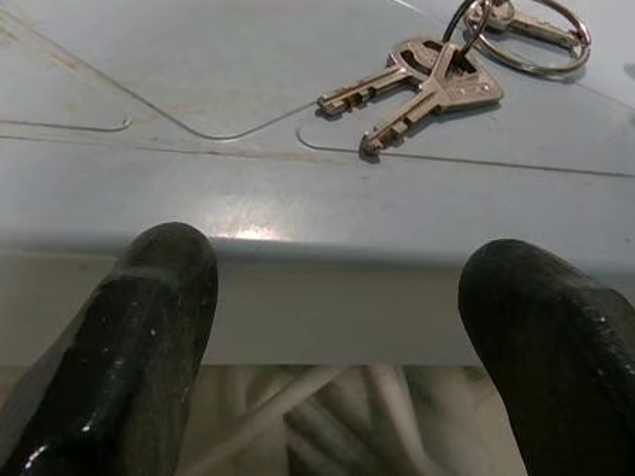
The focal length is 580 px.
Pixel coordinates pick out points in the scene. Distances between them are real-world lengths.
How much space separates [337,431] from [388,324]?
0.792 meters

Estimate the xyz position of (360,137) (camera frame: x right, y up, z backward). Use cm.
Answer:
(1.1, 2.6, -14.4)

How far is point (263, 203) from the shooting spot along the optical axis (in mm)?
122

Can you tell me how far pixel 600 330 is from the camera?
0.069m

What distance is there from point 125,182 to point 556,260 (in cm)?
8.3

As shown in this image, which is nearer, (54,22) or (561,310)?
(561,310)

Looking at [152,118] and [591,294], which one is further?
[152,118]

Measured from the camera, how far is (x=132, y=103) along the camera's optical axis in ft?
0.446

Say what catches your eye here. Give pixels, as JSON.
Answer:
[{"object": "two-key ring", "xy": [415, 93]}]

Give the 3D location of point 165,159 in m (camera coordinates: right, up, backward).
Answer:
(-0.033, 0.017, -0.125)

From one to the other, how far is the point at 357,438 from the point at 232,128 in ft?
2.654

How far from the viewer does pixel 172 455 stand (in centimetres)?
8.1

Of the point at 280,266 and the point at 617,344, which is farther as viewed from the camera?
the point at 280,266

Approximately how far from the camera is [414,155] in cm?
14.3

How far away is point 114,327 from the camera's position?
6.7cm

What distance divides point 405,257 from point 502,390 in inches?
1.40

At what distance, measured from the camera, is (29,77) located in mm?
135

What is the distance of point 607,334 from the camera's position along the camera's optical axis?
6.9cm
